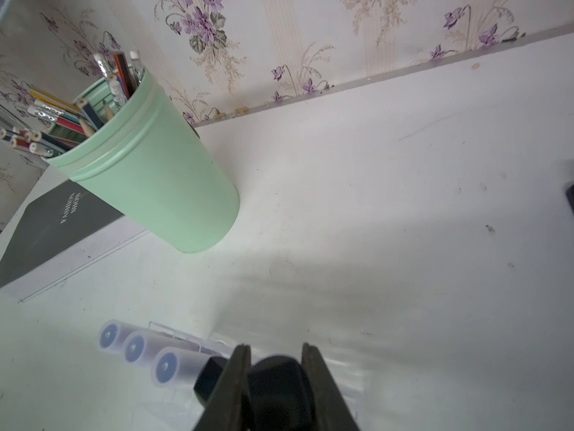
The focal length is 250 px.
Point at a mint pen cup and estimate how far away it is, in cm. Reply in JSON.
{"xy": [143, 163], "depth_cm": 19.7}
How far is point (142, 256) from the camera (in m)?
0.33
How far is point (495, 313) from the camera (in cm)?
17.1
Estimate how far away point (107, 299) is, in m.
0.31
